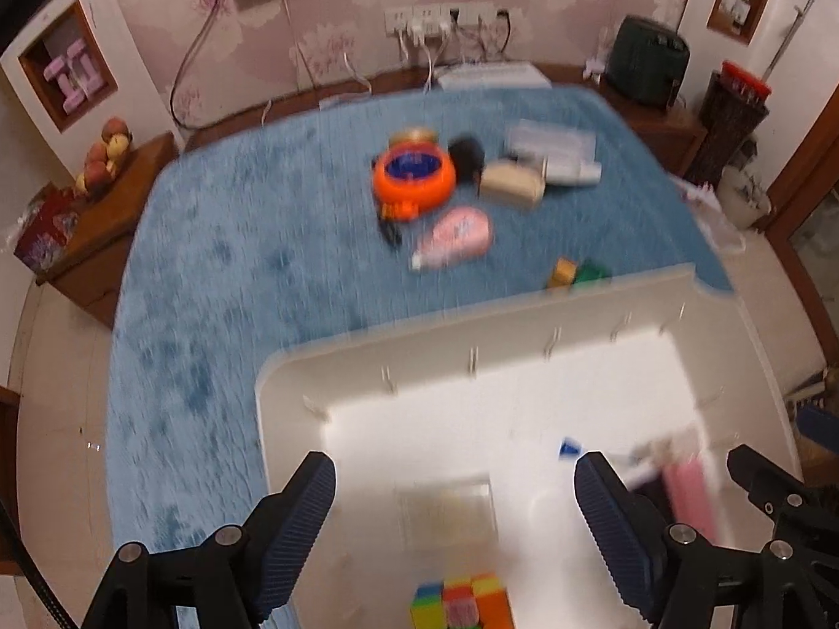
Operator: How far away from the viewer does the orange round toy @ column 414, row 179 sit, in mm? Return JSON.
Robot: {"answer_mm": 306}
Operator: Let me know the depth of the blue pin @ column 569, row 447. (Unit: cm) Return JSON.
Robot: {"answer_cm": 25.5}
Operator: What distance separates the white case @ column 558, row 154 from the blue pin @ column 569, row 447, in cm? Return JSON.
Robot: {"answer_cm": 27.2}
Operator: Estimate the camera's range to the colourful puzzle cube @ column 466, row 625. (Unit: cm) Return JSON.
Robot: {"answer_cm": 16.8}
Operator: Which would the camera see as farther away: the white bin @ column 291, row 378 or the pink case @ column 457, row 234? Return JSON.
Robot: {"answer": "pink case"}
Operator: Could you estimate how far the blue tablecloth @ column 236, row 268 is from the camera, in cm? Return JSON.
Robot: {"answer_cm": 31.1}
